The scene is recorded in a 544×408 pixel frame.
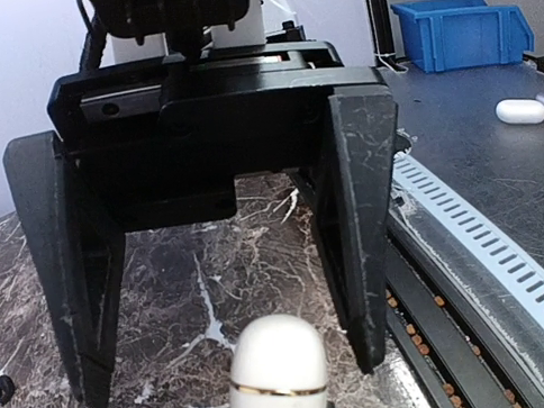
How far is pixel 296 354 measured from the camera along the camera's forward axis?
0.249 ft

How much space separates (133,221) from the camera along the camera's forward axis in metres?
0.148

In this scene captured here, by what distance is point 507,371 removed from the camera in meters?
0.183

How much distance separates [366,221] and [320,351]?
3.6 cm

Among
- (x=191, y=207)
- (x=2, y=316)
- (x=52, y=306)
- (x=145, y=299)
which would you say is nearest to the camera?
(x=52, y=306)

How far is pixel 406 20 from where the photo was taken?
24.55 inches

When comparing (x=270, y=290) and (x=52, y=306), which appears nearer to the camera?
(x=52, y=306)

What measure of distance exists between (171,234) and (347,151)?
0.319 metres

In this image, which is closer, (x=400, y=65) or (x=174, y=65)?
(x=174, y=65)

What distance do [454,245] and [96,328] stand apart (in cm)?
26.1

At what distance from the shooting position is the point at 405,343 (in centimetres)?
22.3

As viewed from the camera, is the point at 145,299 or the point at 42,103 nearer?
the point at 145,299

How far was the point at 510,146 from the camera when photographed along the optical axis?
0.369 meters

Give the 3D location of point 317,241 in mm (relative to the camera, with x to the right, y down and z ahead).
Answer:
(18, 14, 148)

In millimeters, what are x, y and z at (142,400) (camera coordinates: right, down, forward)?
(-89, 133, 229)

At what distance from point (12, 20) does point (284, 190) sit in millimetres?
555

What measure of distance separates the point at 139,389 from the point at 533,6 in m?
1.344

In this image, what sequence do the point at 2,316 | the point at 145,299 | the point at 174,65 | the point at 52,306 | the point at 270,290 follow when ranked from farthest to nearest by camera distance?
the point at 2,316, the point at 145,299, the point at 270,290, the point at 174,65, the point at 52,306

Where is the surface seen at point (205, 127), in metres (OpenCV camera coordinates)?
(-0.020, -0.023, 0.115)

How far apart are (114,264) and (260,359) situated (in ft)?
0.269

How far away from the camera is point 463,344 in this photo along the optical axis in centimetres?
20.9

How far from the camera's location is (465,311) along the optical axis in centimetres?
22.7

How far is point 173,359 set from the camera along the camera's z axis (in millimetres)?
255
